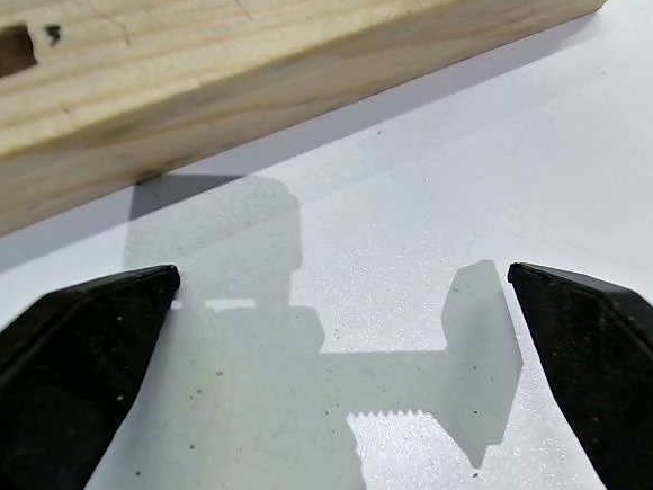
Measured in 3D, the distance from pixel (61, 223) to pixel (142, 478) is 7.6 cm.
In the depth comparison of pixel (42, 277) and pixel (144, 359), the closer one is pixel (144, 359).
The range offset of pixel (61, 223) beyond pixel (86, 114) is 2.7 cm.
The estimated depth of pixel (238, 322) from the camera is 9.9 cm.
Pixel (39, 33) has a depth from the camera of 8.1 cm.
